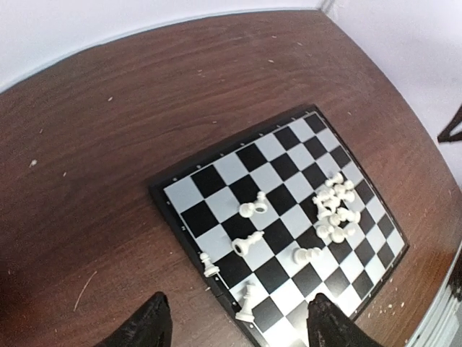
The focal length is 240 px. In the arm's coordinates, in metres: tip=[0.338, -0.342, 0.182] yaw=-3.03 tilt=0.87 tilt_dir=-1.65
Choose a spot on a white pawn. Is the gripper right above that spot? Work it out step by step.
White pawn: at (212, 269)
Where the gripper would land: (204, 292)
Error right in the picture: about 0.005 m
Error up in the picture: about 0.024 m
Picture right, in the arm's axes = (cos(yaw), sin(yaw)) = (cos(-3.03), sin(-3.03)) = (-0.994, -0.111)
Picture up, in the arm's axes = (-sin(yaw), cos(yaw)) = (0.111, -0.994)
Move = error right * picture right + error up * picture up = 0.005 * (-0.994, -0.111) + 0.024 * (0.111, -0.994) = (-0.002, -0.024) m
New position = tip + move = (0.338, -0.342) + (-0.002, -0.024) = (0.336, -0.366) m
Length of the move = sqrt((-0.002)^2 + (-0.024)^2) = 0.024 m
Lined up (within 0.02 m)? 0.024 >= 0.02, so no
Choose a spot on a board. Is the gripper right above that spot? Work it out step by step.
Board: at (284, 157)
Where the gripper would land: (204, 292)
Error right in the picture: about 0.093 m
Error up in the picture: about 0.166 m
Picture right, in the arm's axes = (cos(yaw), sin(yaw)) = (cos(-3.03), sin(-3.03)) = (-0.994, -0.111)
Picture up, in the arm's axes = (-sin(yaw), cos(yaw)) = (0.111, -0.994)
Move = error right * picture right + error up * picture up = 0.093 * (-0.994, -0.111) + 0.166 * (0.111, -0.994) = (-0.074, -0.175) m
New position = tip + move = (0.338, -0.342) + (-0.074, -0.175) = (0.264, -0.517) m
Length of the move = sqrt((-0.074)^2 + (-0.175)^2) = 0.190 m
Lined up (within 0.02 m)? 0.190 >= 0.02, so no
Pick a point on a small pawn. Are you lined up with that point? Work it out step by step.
Small pawn: at (337, 178)
Where the gripper would land: (204, 292)
Error right in the picture: about 0.166 m
Error up in the picture: about 0.139 m
Picture right, in the arm's axes = (cos(yaw), sin(yaw)) = (cos(-3.03), sin(-3.03)) = (-0.994, -0.111)
Picture up, in the arm's axes = (-sin(yaw), cos(yaw)) = (0.111, -0.994)
Move = error right * picture right + error up * picture up = 0.166 * (-0.994, -0.111) + 0.139 * (0.111, -0.994) = (-0.150, -0.157) m
New position = tip + move = (0.338, -0.342) + (-0.150, -0.157) = (0.188, -0.499) m
Length of the move = sqrt((-0.150)^2 + (-0.157)^2) = 0.217 m
Lined up (within 0.02 m)? 0.217 >= 0.02, so no
